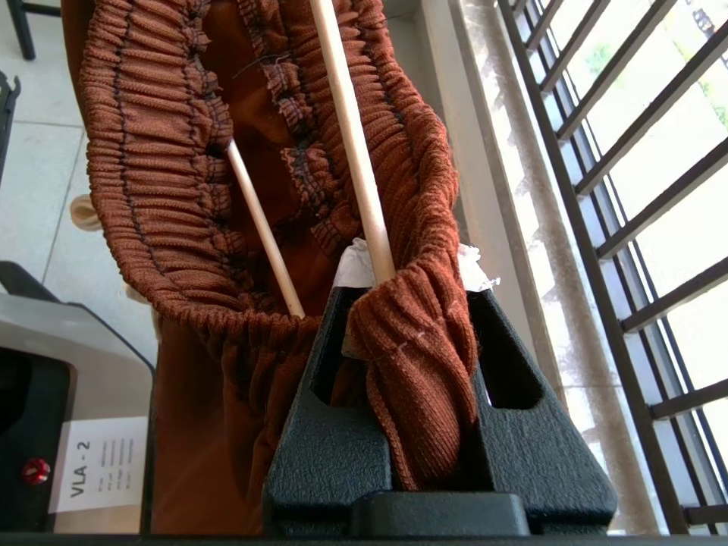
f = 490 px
Estimate the camera's range to the surface at (x=672, y=161).

0.729 m.

Would you say the surface at (x=141, y=461) sits under 0.9 m away from the camera?

Yes.

Say how far the surface at (x=500, y=145) is from the surface at (x=672, y=161).

0.307 m.

Quick one: depth of the surface at (x=693, y=478)?

0.611 m.

Report the depth value at the surface at (x=611, y=319).

0.732 m.

Is the surface at (x=478, y=54) further back in the scene than the surface at (x=655, y=121)?

Yes.

What depth would a depth sensor at the camera report for the surface at (x=500, y=145)?

0.950 m.

